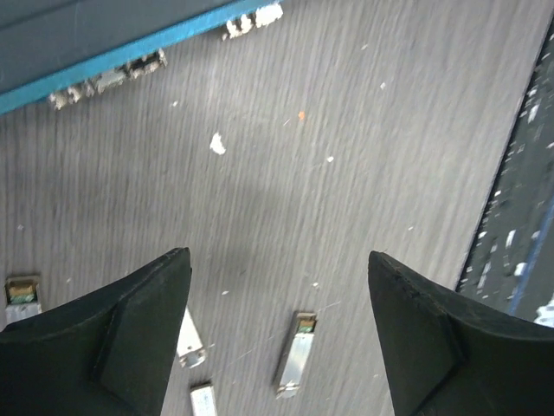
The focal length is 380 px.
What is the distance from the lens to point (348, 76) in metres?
0.197

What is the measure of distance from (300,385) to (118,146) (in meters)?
0.189

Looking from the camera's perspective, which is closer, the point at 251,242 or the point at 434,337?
the point at 434,337

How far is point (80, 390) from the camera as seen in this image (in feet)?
0.227

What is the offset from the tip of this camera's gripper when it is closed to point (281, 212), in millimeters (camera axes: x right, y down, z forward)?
(2, -16, 58)

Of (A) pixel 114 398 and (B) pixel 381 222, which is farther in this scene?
(B) pixel 381 222

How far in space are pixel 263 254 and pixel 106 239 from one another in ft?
0.267

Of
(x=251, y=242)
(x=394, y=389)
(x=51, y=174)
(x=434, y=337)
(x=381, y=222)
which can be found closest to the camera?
(x=434, y=337)

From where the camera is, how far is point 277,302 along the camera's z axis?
22.4 cm

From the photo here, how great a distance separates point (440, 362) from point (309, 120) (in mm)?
143

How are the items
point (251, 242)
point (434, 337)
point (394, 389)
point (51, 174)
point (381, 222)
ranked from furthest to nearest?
1. point (381, 222)
2. point (251, 242)
3. point (51, 174)
4. point (394, 389)
5. point (434, 337)

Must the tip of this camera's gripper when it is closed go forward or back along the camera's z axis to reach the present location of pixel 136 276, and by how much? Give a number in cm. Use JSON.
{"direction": "back", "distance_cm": 4.0}

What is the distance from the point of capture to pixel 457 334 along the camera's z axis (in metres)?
0.071

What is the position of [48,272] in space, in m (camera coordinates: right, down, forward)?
(-0.107, 0.030, 0.177)

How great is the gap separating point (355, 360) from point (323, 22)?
21.6cm

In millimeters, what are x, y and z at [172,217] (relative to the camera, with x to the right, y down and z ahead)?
(-52, 5, 188)

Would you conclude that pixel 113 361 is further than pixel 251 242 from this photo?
No

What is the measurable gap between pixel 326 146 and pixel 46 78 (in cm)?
13.2

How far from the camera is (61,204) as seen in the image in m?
0.170

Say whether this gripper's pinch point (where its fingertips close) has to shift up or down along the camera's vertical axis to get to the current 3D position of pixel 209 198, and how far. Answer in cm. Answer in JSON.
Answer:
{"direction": "up", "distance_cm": 2.4}

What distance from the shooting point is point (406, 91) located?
211mm

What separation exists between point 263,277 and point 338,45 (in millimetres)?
132

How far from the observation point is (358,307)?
247 millimetres

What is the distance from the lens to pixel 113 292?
9.5 centimetres

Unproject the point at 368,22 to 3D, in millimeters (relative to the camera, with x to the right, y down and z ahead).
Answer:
(47, -95, 191)

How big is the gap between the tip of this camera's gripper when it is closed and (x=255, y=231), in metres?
0.058

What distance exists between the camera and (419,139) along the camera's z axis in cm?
22.3
